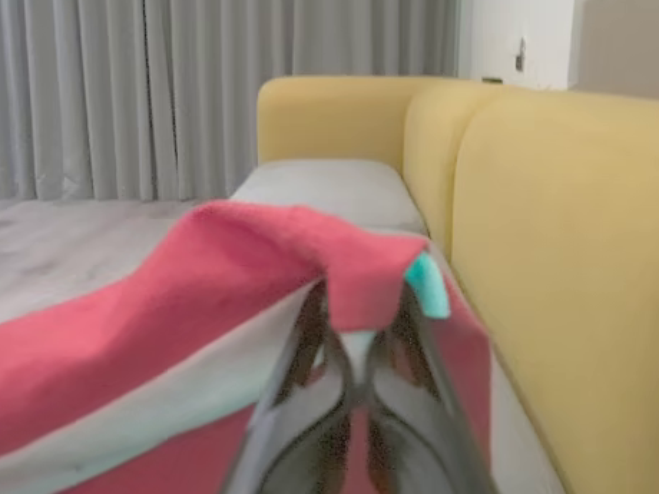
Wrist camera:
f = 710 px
Distance, point (510, 29) to point (100, 7)?
A. 3.33 m
B. 2.15 m
-> B. 2.15 m
Would you say point (98, 32) sits under 1.6 m away from the camera?
A. No
B. Yes
-> A. No
Which one is more in the foreground, point (397, 189) or point (73, 49)?
A. point (73, 49)
B. point (397, 189)
-> B. point (397, 189)
Tell me whether point (60, 56) is closer to the camera than point (510, 29).
A. Yes
B. No
-> B. No
